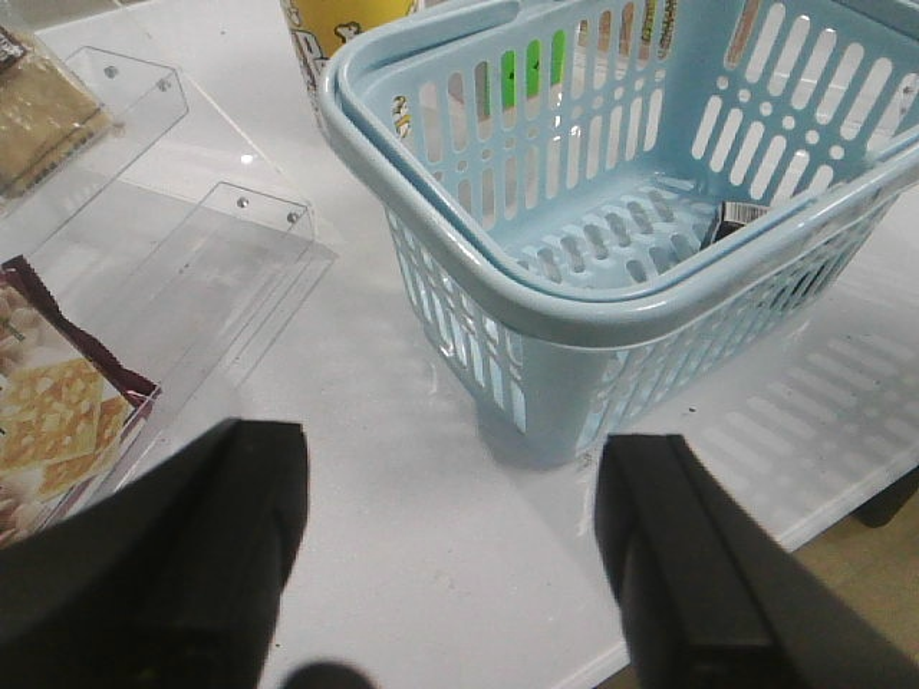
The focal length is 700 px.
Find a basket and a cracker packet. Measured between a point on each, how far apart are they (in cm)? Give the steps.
Basket: at (553, 150), depth ≈ 49.4 cm
Cracker packet: at (75, 408), depth ≈ 38.6 cm
Gap in the image plane ≈ 32.1 cm
Depth gap = 49.4 - 38.6 = 10.8 cm
Total distance = √(gap in the image plane² + depth gap²) = √(32.1² + 10.8²) = 33.9 cm
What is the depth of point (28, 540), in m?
0.08
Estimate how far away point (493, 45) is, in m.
0.41
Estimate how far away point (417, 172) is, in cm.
30.2
